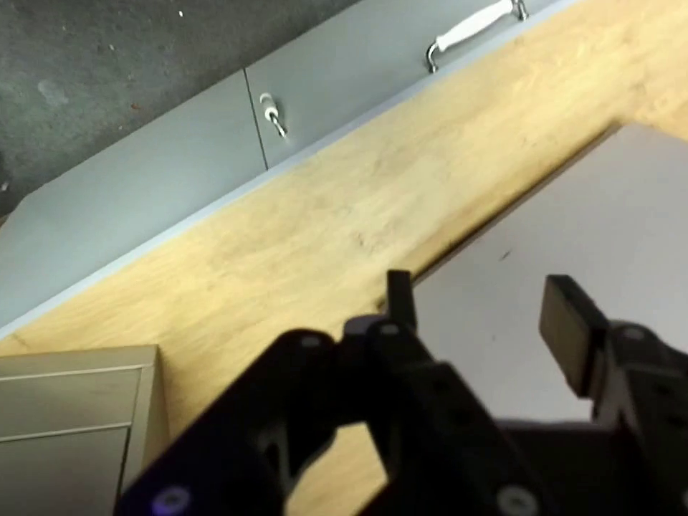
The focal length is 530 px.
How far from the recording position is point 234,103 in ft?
2.675

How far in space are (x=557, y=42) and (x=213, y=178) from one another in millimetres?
372

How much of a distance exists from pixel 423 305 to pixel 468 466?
42.8cm

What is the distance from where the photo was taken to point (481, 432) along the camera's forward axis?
82 millimetres

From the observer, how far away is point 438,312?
480 millimetres

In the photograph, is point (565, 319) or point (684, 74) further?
point (684, 74)

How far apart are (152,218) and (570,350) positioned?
1.684 ft

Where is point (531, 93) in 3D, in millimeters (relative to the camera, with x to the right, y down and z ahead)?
(180, -158, 495)

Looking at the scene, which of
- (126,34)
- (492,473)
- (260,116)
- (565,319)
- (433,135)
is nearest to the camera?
(492,473)

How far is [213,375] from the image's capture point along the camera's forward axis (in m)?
0.575

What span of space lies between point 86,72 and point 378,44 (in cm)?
64.9

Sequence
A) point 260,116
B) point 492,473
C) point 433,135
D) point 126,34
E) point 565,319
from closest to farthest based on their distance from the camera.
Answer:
1. point 492,473
2. point 565,319
3. point 433,135
4. point 260,116
5. point 126,34

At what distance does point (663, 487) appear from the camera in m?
0.070

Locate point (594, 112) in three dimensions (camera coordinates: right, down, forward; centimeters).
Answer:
(25.2, -14.6, 51.7)

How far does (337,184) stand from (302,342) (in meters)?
0.394

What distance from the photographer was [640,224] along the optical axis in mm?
418

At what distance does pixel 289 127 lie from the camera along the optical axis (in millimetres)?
594

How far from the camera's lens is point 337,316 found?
0.568 meters

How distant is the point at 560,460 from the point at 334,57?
2.374ft

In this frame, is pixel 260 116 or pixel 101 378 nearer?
pixel 101 378

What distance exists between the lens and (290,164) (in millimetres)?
491

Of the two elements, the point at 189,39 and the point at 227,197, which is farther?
the point at 189,39

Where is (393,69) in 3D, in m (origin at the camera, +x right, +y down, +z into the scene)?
(0.055, -0.210, 0.581)
